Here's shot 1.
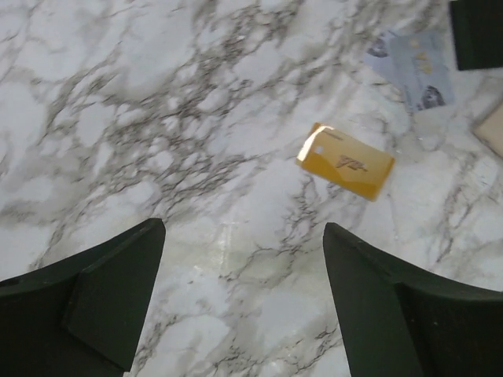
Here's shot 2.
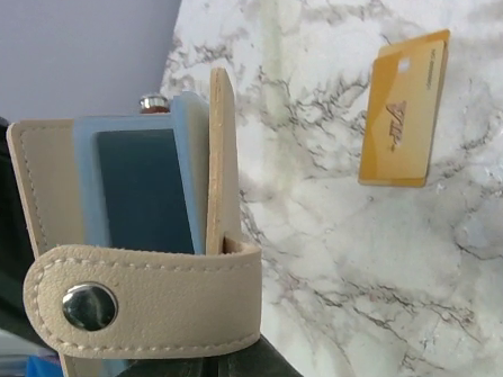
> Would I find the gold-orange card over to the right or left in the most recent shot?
right
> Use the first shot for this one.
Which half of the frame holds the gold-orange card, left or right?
right
